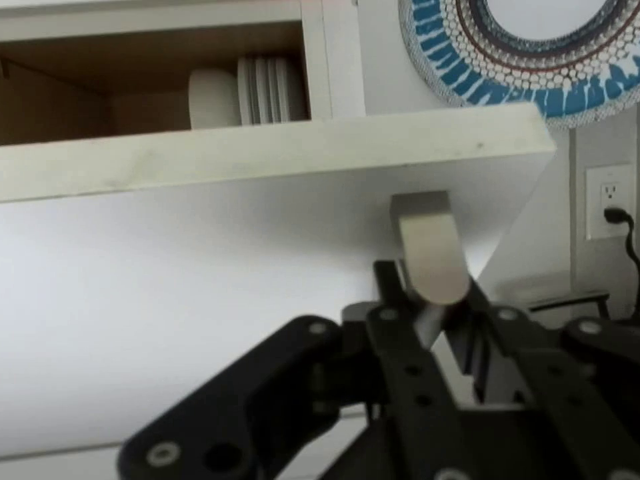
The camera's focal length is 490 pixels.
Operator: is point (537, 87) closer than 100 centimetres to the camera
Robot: yes
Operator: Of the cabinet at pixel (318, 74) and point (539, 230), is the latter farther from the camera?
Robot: yes
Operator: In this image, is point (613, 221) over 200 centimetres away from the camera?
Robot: no
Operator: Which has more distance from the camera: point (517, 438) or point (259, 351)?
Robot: point (259, 351)
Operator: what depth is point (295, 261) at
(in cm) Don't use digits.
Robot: seventeen centimetres
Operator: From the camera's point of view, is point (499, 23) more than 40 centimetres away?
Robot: yes
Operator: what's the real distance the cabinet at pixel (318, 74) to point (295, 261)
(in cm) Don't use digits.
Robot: thirty-one centimetres
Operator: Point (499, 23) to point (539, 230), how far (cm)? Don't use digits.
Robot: thirty-four centimetres
